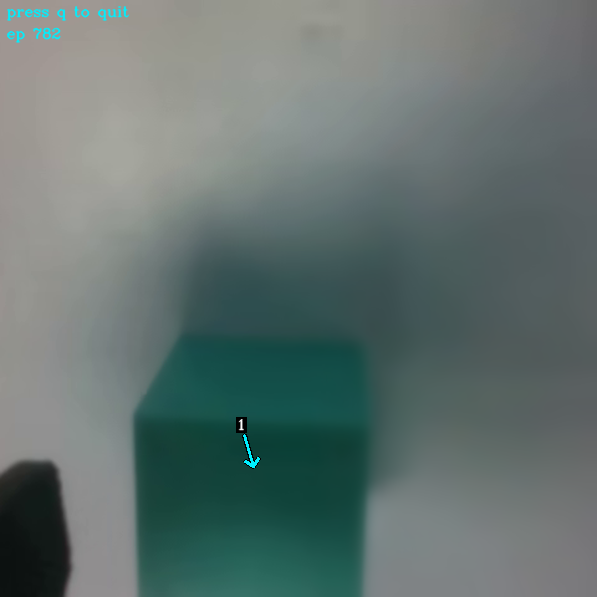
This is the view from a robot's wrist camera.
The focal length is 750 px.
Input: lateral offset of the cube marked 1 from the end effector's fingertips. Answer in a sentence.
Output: I'd say 1.3 cm to the left.
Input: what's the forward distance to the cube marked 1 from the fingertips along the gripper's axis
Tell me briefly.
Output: Approximately 1.1 cm.
